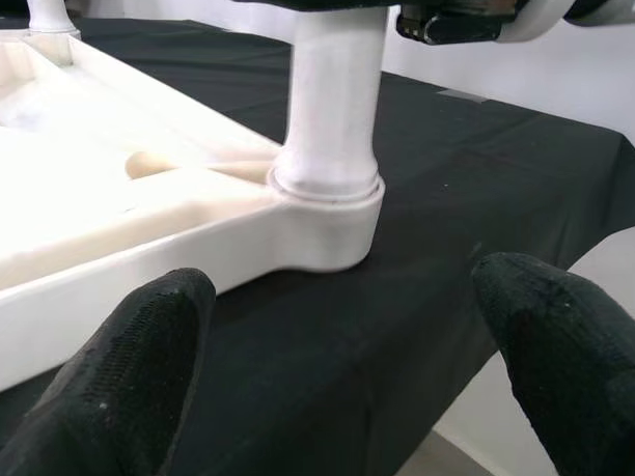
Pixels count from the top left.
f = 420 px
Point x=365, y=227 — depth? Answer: Approximately 8 in
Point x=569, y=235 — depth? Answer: Approximately 15 in
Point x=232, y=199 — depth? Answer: Approximately 8 in
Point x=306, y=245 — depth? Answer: Approximately 8 in
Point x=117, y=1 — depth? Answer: Approximately 43 in
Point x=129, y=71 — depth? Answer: Approximately 15 in
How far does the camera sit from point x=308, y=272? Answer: Approximately 8 in
